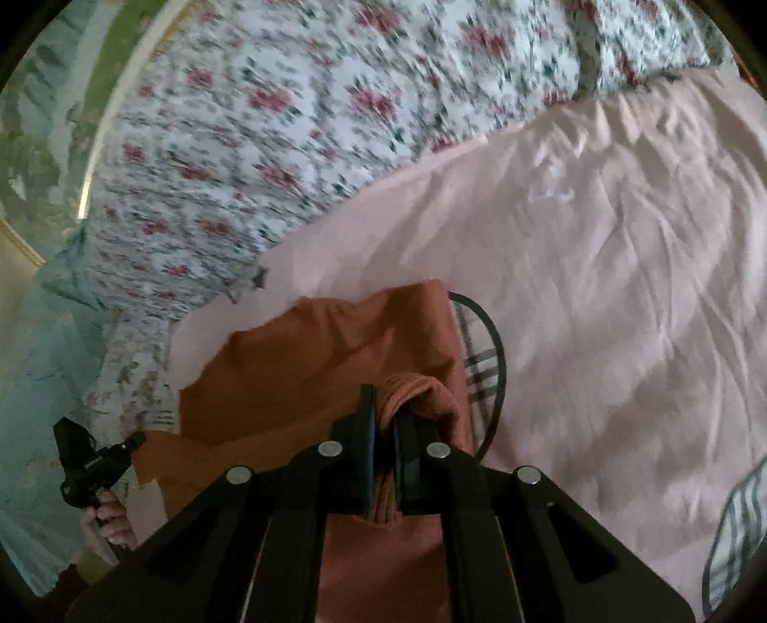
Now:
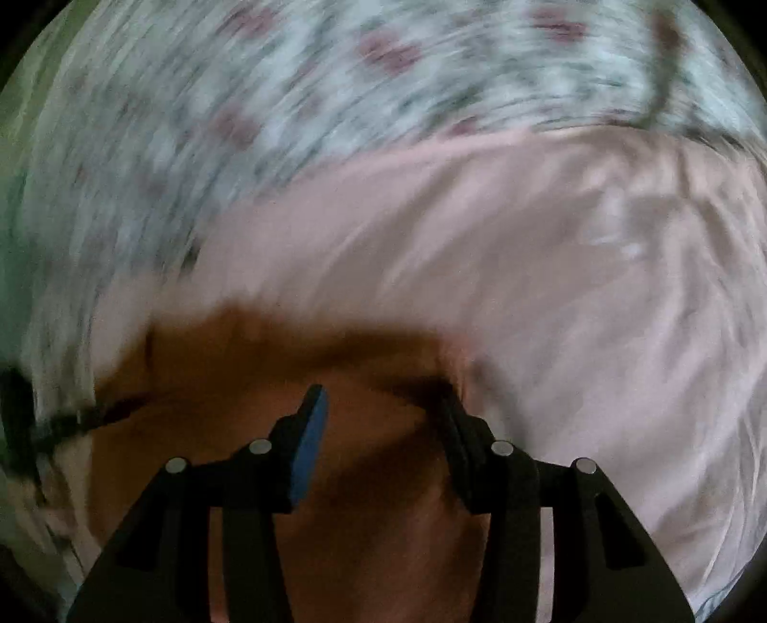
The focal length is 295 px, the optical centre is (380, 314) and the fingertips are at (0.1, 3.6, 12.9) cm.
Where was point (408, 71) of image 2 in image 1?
[391, 113]
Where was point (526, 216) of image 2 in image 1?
[492, 194]
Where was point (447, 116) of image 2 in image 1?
[429, 137]
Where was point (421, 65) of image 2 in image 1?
[399, 106]
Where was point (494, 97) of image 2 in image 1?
[459, 113]
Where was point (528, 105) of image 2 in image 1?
[486, 111]
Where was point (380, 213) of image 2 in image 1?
[396, 217]
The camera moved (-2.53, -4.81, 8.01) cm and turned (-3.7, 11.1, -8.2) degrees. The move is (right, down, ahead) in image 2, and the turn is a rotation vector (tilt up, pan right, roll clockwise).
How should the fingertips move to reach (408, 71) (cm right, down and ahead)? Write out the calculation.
In image 1: (391, 113)
Lens distortion: too large to triangulate
Depth by eye ≈ 17.4 cm
Right of the camera ≈ 2.2 cm
Down from the camera ≈ -19.3 cm
From the fingertips = (right, down, depth) − fingertips = (2.2, -19.3, 17.4) − (0.1, 3.6, 12.9) = (2.1, -22.9, 4.5) cm
Between the fingers? no
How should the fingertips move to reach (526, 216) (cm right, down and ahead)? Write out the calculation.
In image 1: (492, 194)
Lens distortion: noticeable, but triangulation still works here
With the camera's turn undone = (492, 194) rotated by (3.7, -11.1, 8.2) degrees = (449, 192)
Parallax in x = 449 − 526 = -77 px
Pixels from centre = 449 − 380 = 69 px
Depth = (focal length × move right − pixels from centre × move ahead) ÷ parallax = (295 × (-2.53) − 69 × 8.01) ÷ (-77) = (-746.35 − 552.69) ÷ (-77) = -1299.04 ÷ (-77) = 16.9 cm
Right of the camera ≈ 9.5 cm
Down from the camera ≈ -6.4 cm
From the fingertips = (right, down, depth) − fingertips = (9.5, -6.4, 16.9) − (0.1, 3.6, 12.9) = (9.4, -10.0, 4.0) cm
Between the fingers? no
